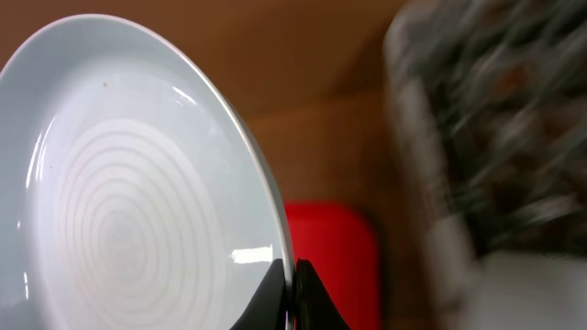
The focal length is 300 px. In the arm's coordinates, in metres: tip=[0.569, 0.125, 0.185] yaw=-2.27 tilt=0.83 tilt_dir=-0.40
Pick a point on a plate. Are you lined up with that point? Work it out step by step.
Plate: pixel (145, 233)
Going straight down, the gripper lands at: (358, 274)
Gap right in the picture ≈ -0.072 m
Gap up in the picture ≈ 0.017 m
Picture right, in the arm's axes = (cos(yaw), sin(yaw)) = (cos(-2.27), sin(-2.27)) = (-0.644, -0.765)
Picture up, in the arm's axes = (-sin(yaw), cos(yaw)) = (0.765, -0.644)
Move = gap right × picture right + gap up × picture up = -0.072 × (-0.644, -0.765) + 0.017 × (0.765, -0.644) = (0.059, 0.044) m
Goal = tip + move = (0.569, 0.125) + (0.059, 0.044) = (0.628, 0.169) m
Distance to move = √(0.059² + 0.044²) = 0.074 m
Lined up (within 0.02 m)? 0.074 ≥ 0.02, so no
